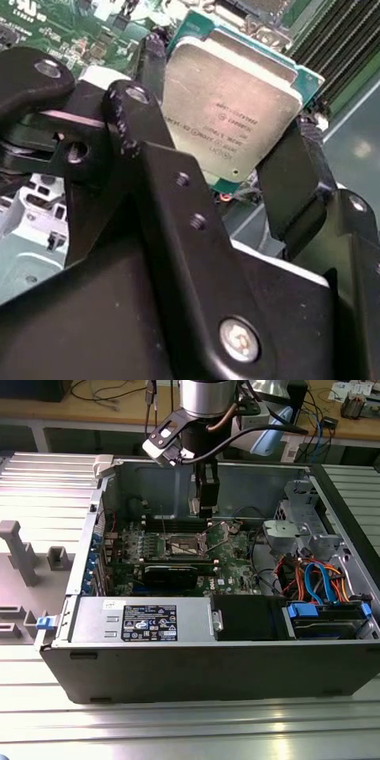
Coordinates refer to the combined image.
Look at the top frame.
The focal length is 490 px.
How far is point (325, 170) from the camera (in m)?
0.135
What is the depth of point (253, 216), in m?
0.331
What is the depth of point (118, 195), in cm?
9.4
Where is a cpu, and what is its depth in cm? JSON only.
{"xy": [230, 111], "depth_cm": 14.7}
